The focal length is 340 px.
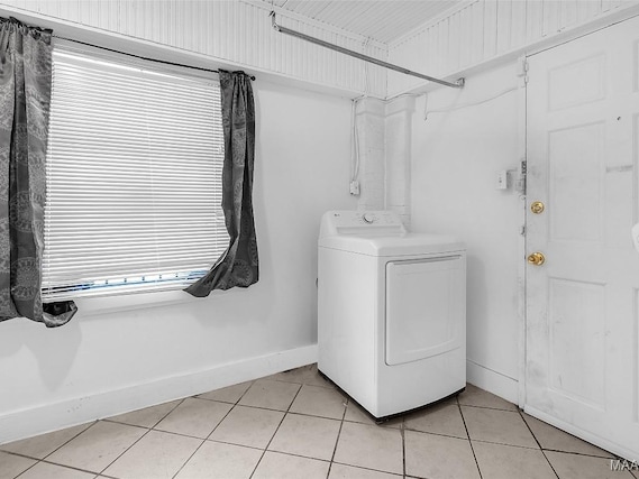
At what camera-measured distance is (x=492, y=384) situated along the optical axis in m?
2.18

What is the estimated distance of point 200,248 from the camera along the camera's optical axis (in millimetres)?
2197

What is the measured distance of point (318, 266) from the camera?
2.49 metres

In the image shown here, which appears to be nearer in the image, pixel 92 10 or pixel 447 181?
pixel 92 10

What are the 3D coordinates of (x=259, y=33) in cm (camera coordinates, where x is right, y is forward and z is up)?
(-39, 226, 136)

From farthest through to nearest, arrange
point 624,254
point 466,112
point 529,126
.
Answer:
point 466,112 > point 529,126 > point 624,254

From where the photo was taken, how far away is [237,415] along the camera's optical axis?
1.95m

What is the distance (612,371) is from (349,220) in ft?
5.23

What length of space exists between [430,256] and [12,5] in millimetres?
2385

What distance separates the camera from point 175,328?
215cm

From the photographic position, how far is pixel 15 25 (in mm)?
1678

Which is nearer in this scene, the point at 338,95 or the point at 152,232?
the point at 152,232

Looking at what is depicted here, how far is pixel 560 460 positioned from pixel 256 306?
1856 millimetres

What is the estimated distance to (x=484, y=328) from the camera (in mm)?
2245

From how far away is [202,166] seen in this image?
2189mm

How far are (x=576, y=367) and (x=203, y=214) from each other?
2.25 metres

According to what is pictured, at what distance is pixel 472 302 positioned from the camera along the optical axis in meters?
2.32

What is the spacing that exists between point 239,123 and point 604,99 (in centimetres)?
197

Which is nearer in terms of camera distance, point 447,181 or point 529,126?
point 529,126

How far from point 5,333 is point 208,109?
1629 mm

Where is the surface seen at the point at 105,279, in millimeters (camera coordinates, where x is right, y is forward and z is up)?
(-1203, 1944, -227)

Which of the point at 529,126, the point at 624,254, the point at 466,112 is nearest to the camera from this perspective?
the point at 624,254

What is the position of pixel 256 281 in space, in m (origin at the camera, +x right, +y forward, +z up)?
(-0.42, 2.28, -0.28)
